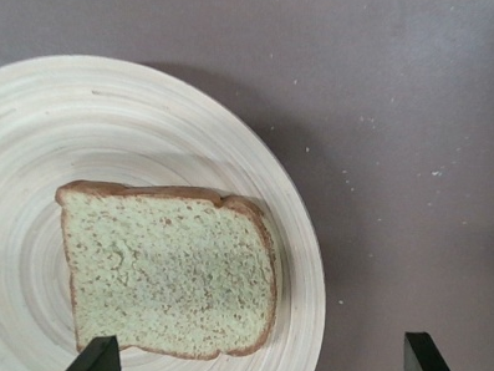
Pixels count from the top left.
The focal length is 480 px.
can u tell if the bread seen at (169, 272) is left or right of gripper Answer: left
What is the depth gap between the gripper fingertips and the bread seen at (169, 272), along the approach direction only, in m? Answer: 0.135
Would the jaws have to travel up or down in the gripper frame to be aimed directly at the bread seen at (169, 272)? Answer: down
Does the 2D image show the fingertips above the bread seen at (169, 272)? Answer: no
